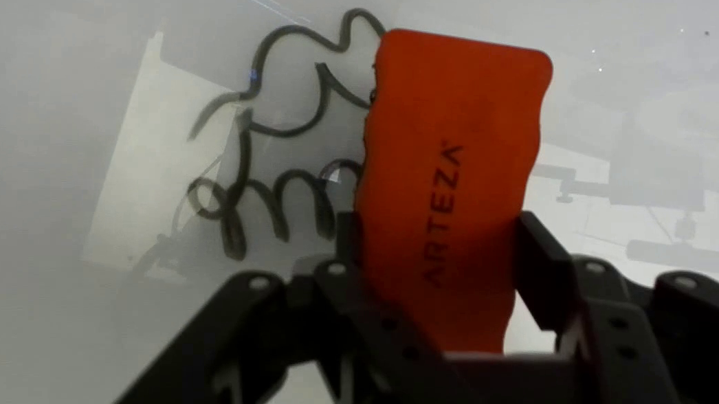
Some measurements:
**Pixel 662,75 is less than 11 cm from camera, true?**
no

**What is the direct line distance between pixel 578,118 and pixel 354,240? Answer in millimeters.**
153 mm

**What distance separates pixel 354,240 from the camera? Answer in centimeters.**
14.2 cm

